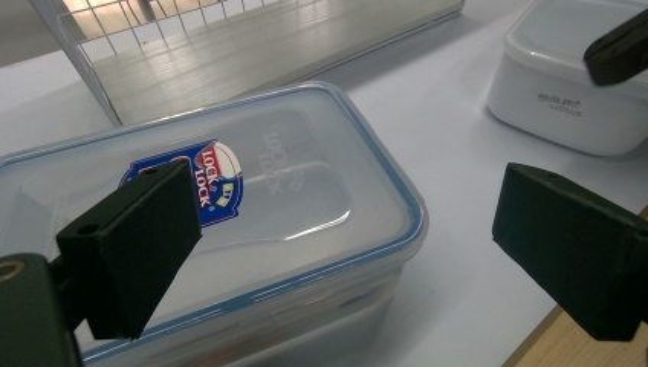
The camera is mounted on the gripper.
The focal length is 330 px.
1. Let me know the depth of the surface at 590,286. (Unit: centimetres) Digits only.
6.8
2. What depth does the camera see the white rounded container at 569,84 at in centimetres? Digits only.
22.1
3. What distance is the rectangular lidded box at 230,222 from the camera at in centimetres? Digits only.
13.7
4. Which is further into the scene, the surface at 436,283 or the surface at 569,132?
surface at 569,132
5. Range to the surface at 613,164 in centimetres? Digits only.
23.8
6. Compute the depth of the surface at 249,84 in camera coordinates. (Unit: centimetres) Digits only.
29.5
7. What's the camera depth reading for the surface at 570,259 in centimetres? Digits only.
7.2
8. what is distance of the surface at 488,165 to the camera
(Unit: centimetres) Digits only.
24.1
